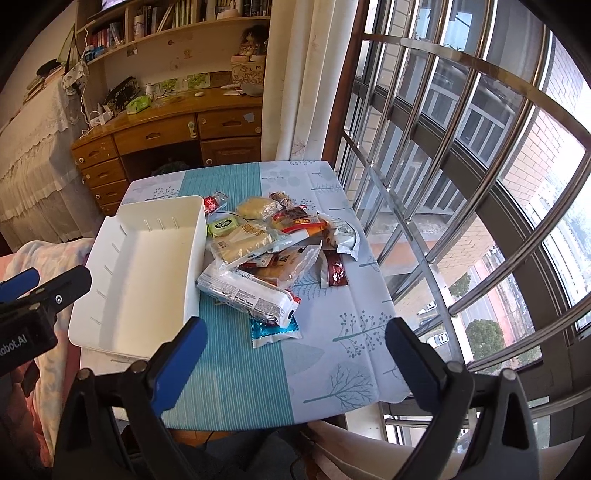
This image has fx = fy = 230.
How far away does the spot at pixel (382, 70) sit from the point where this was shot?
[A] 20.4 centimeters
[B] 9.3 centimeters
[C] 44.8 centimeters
C
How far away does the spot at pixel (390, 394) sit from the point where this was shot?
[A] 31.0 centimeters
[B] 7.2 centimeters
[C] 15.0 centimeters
A
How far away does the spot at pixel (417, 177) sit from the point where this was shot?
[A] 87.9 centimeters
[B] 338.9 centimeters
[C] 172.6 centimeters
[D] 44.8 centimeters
D
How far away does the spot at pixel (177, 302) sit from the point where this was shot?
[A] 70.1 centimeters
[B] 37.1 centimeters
B
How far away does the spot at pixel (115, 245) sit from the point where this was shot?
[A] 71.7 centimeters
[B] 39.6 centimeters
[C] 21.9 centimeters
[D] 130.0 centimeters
B
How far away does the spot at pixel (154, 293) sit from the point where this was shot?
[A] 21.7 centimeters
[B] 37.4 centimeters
B
